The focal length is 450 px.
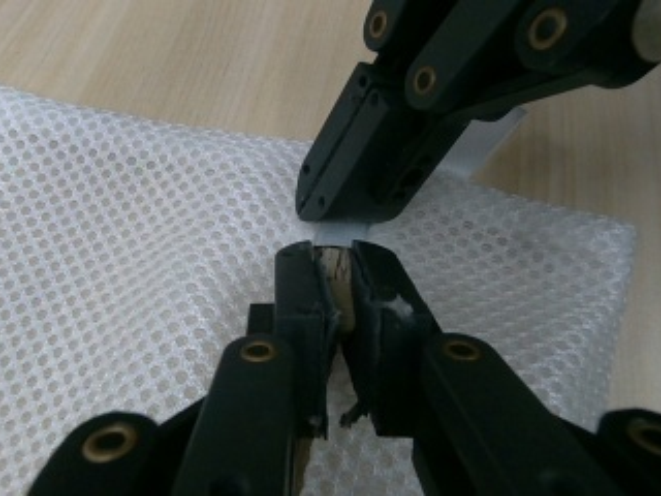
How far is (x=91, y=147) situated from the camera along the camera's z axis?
0.13 metres

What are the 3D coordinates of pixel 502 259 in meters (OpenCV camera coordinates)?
(0.046, 0.003, 0.125)

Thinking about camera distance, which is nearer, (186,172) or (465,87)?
(465,87)

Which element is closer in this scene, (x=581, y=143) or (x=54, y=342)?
(x=54, y=342)

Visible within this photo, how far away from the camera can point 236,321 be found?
11.5 cm

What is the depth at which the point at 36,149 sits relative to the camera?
0.420 feet

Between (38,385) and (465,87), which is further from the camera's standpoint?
(38,385)

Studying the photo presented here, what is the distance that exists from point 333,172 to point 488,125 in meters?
0.06

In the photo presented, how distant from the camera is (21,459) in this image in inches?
3.85

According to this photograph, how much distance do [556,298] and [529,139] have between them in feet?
0.18

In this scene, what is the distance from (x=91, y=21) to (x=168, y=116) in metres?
0.06

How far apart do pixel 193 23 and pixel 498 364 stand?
0.15m

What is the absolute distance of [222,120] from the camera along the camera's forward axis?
142 mm

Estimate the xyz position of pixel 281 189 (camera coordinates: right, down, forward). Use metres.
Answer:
(-0.014, -0.017, 0.127)

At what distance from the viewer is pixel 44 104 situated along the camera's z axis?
133 mm

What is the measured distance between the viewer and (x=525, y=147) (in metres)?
0.14

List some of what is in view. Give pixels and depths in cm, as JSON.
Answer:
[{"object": "thin white strip", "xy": [488, 145], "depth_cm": 13.9}]

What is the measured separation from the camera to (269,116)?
0.14 meters
